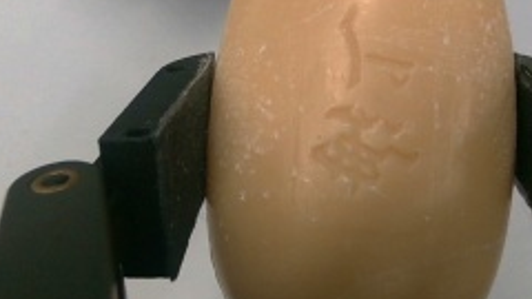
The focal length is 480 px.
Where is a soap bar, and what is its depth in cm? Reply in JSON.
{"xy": [362, 140], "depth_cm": 7.9}
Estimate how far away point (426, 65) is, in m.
0.083
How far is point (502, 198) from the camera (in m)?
0.089
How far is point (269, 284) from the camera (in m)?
0.081
